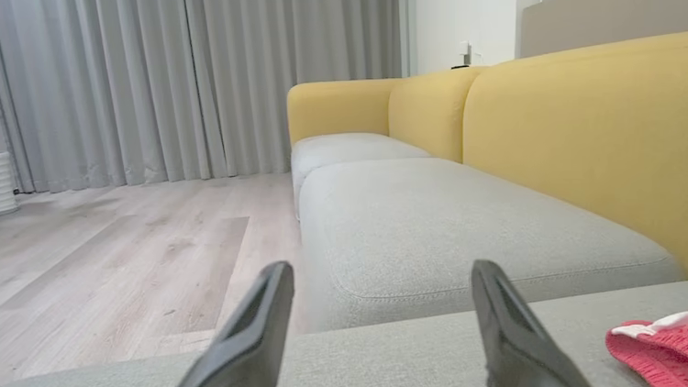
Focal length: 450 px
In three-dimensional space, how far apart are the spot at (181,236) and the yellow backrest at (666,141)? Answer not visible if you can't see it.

approx. 190cm

